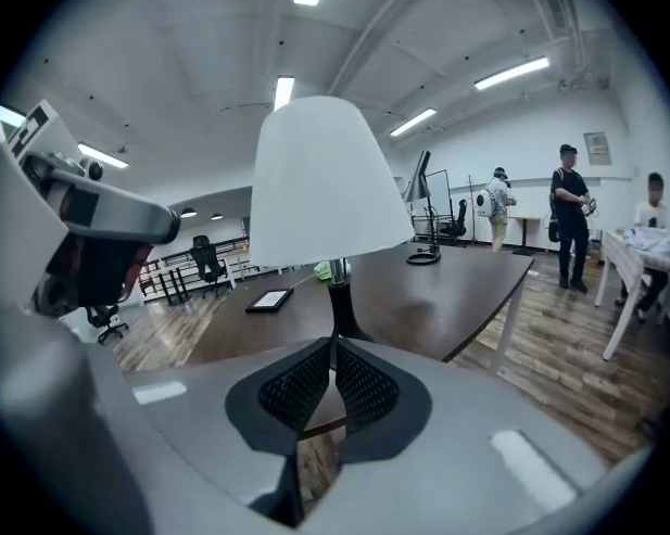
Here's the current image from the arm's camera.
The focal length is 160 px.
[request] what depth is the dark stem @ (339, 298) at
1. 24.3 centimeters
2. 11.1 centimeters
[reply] 1. 24.3 centimeters
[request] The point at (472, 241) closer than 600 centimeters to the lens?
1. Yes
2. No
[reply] 1. Yes
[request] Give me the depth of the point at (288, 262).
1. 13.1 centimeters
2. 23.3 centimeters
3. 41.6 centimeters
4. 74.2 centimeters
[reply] 1. 13.1 centimeters
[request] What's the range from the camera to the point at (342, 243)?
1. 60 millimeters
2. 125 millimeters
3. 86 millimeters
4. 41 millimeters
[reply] 2. 125 millimeters
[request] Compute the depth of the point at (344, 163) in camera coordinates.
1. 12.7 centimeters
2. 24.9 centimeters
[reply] 1. 12.7 centimeters
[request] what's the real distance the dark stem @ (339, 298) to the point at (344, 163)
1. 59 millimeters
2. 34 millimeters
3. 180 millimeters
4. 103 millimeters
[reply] 3. 180 millimeters
